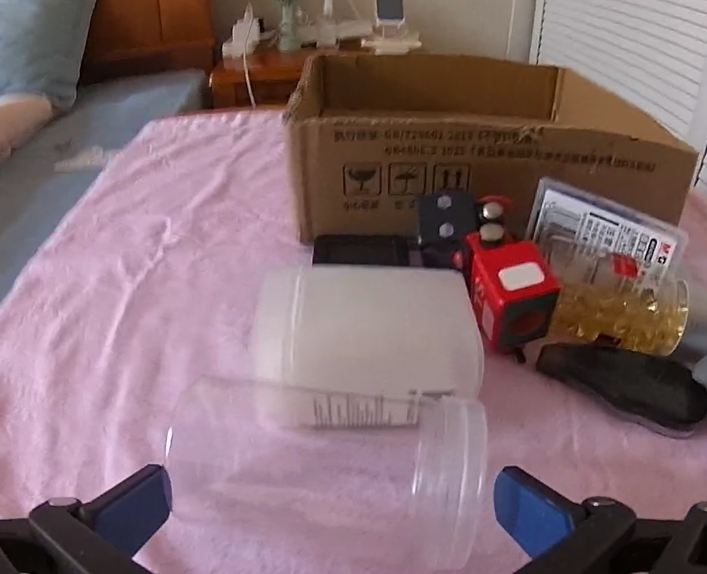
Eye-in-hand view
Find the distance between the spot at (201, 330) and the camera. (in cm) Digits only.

24.0

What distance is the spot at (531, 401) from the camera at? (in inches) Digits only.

8.0

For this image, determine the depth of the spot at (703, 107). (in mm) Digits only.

582

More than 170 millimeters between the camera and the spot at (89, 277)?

yes

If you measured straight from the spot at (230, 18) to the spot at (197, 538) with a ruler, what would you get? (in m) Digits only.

1.318

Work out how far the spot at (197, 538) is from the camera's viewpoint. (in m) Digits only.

0.152

